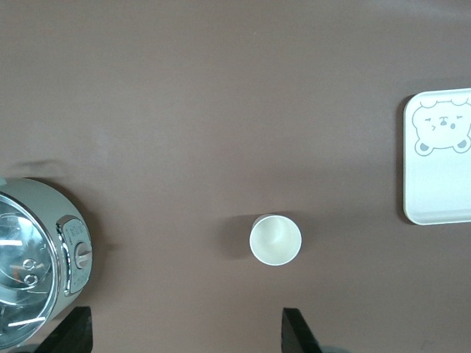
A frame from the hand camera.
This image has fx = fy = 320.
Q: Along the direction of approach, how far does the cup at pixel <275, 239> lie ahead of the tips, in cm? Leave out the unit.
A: 38.3
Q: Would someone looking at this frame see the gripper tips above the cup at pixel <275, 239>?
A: no
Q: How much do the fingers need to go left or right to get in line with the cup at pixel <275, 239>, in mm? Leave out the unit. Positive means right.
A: 126
